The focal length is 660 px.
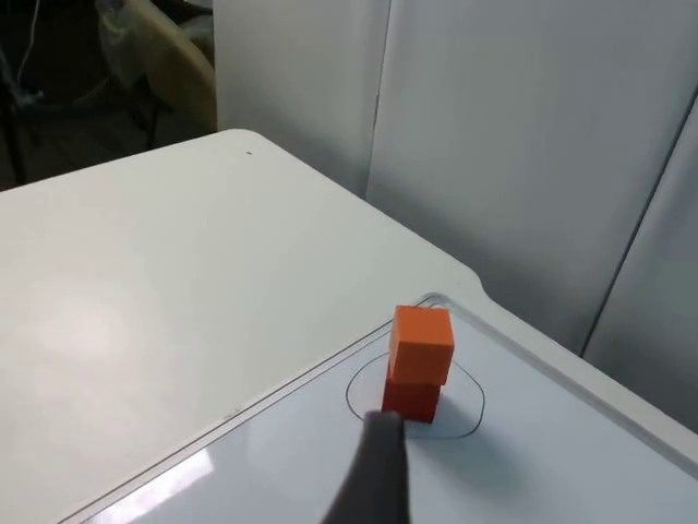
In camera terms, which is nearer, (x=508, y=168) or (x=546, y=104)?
(x=546, y=104)

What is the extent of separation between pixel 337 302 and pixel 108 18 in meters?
1.579

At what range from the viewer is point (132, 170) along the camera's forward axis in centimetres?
92.6

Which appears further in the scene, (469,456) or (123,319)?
(123,319)

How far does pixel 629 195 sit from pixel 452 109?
0.797 ft

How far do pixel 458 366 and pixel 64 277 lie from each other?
43.7 centimetres

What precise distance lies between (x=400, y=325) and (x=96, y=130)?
7.695ft

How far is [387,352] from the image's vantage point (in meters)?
0.698

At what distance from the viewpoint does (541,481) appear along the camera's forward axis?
0.592m

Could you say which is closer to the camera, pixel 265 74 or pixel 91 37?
pixel 265 74

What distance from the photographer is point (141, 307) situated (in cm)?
71.1

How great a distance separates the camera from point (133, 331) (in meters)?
0.683

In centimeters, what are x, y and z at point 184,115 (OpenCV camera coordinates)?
(-47.9, -48.8, 196.3)

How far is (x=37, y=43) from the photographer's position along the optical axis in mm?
2987

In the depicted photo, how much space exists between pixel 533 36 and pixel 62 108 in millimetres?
2381

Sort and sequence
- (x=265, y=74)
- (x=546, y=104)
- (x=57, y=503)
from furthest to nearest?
(x=265, y=74), (x=546, y=104), (x=57, y=503)

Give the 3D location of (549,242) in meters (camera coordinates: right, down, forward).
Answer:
(0.239, -0.045, 0.793)

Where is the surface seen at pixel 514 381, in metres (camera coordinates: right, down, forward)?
(0.171, 0.103, 0.685)

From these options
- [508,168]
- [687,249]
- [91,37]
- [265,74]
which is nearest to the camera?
[687,249]

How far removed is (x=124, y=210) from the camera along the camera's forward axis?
0.850 metres

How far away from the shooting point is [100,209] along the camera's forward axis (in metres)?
0.844

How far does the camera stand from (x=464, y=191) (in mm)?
864

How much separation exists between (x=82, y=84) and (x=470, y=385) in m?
2.643
